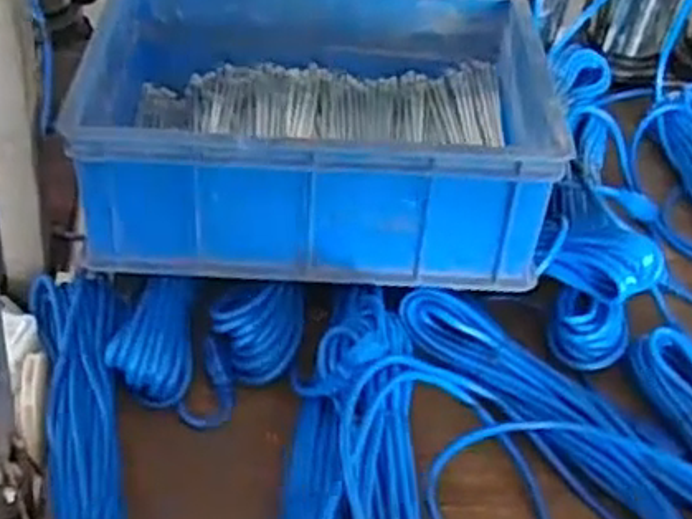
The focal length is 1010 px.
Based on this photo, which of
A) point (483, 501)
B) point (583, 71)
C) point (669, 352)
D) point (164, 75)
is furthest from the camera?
point (583, 71)

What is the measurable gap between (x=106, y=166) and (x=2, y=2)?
15.2 cm

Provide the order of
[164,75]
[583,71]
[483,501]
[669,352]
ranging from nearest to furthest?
1. [483,501]
2. [669,352]
3. [164,75]
4. [583,71]

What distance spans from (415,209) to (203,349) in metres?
0.211

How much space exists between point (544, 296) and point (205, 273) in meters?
0.309

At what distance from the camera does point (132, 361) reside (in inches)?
32.10

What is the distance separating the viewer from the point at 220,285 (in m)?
0.863

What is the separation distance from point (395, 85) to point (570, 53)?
11.07 inches

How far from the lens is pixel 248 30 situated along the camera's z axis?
1.021 m

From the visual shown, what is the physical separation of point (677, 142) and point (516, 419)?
0.453 m

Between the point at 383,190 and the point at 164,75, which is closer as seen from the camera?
the point at 383,190

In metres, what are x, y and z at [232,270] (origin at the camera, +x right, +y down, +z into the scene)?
(-0.097, 0.009, 0.855)

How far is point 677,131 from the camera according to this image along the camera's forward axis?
112.7cm

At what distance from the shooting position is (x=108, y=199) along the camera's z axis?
814 mm

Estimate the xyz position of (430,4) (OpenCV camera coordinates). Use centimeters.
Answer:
(8.5, -25.7, 101.5)

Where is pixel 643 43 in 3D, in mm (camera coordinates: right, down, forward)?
(366, -266, 1252)

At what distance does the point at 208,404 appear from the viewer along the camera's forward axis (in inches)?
33.20

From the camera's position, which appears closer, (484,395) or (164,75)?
(484,395)

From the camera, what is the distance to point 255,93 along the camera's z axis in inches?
40.28

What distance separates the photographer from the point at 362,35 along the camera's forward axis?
1031 millimetres

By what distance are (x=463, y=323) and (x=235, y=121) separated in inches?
11.95

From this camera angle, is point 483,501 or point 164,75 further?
point 164,75

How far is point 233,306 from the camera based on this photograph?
2.790ft
